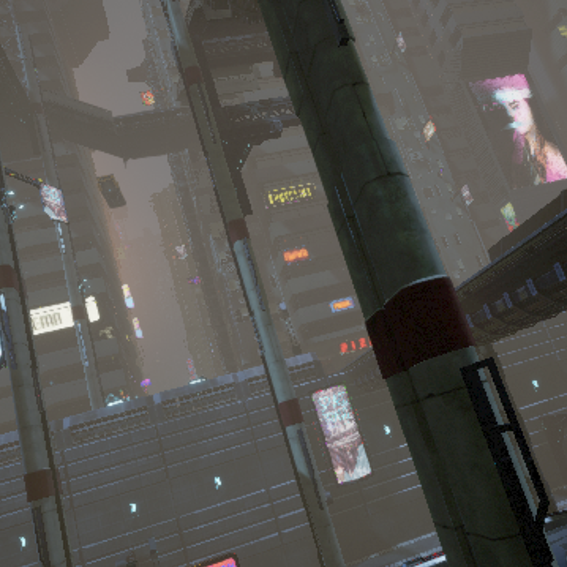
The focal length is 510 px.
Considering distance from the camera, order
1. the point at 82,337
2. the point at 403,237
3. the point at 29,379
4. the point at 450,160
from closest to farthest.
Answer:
the point at 403,237, the point at 29,379, the point at 82,337, the point at 450,160

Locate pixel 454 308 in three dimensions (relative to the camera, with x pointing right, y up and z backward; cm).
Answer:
(249, -39, -737)

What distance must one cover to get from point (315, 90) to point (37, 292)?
4333cm

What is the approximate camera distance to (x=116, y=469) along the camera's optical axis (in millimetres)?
31593

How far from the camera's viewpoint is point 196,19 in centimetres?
2774

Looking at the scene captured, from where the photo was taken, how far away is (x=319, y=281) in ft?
159

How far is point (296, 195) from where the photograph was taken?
5092 cm

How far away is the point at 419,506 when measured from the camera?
1321 inches

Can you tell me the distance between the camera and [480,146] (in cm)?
5959

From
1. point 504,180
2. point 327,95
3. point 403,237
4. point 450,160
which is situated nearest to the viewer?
point 403,237

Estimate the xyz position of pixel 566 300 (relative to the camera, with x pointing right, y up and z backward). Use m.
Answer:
(8.80, -0.59, -15.71)

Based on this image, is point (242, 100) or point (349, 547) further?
point (242, 100)

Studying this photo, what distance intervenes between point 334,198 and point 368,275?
5.59 feet

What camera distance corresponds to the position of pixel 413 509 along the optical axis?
3345cm

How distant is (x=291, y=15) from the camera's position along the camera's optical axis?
9.63 meters

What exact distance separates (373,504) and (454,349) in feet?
97.1

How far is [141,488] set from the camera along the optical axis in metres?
31.6

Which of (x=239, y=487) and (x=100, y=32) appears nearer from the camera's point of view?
(x=239, y=487)

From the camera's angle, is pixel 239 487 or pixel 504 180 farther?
pixel 504 180

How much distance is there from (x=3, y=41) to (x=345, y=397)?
170 feet

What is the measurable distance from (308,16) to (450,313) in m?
5.62

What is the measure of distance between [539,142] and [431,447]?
66477 mm

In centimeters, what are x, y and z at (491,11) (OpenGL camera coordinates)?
(2429, 3136, -6120)
